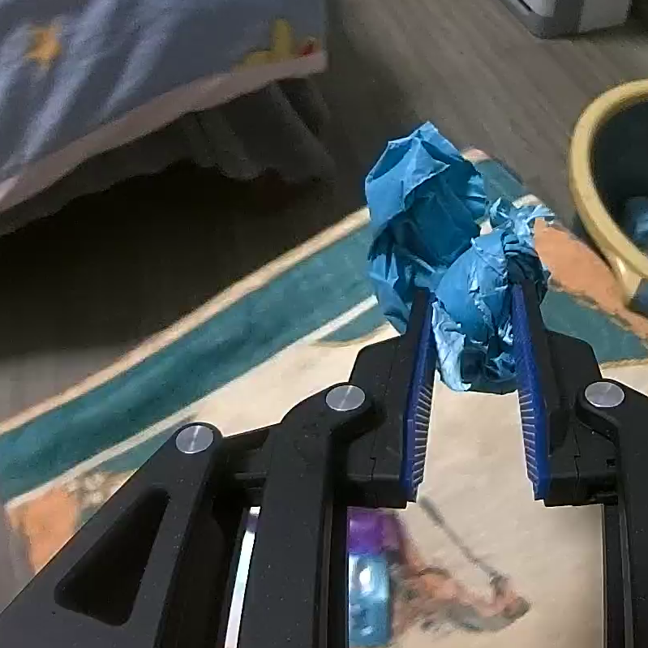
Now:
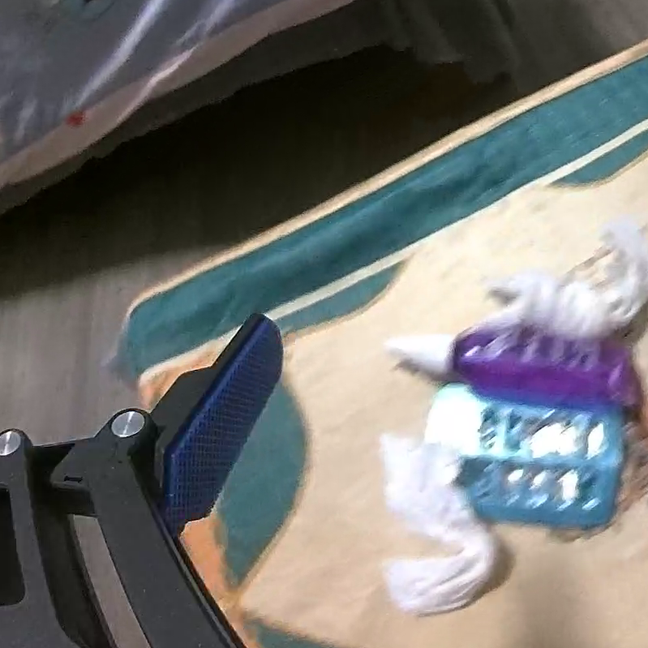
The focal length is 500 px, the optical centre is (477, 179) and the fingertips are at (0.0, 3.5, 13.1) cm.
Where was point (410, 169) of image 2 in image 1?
[192, 327]
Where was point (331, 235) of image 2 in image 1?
[129, 392]
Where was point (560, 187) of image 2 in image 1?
[324, 346]
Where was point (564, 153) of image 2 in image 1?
[330, 309]
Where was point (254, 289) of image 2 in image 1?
[77, 437]
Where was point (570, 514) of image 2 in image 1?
[352, 637]
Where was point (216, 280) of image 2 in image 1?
[49, 425]
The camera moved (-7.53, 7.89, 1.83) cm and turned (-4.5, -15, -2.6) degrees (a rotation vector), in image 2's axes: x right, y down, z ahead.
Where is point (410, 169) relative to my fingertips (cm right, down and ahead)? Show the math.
Match in image 1: (192, 327)
Lens distortion: too large to triangulate
Depth ≈ 33.5 cm
Right of the camera = (x − centre x) × depth / focal length = (410 − 477) × 33.5 / 500 = -4.5 cm
Down from the camera = (y − centre y) × depth / focal length = (169 − 179) × 33.5 / 500 = -0.7 cm
From the fingertips = (right, down, depth) − fingertips = (-4.5, -0.7, 33.5) − (0.0, 3.5, 13.1) = (-4.5, -4.2, 20.4) cm
Between the fingers? no
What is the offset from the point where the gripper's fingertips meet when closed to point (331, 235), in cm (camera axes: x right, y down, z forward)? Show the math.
Match in image 1: (129, 392)
Lens distortion: too large to triangulate
Depth ≈ 30.8 cm
Right of the camera ≈ -9.4 cm
Down from the camera ≈ 3.6 cm
From the fingertips = (right, down, depth) − fingertips = (-9.4, 3.6, 30.8) − (0.0, 3.5, 13.1) = (-9.4, 0.1, 17.7) cm
Between the fingers? no
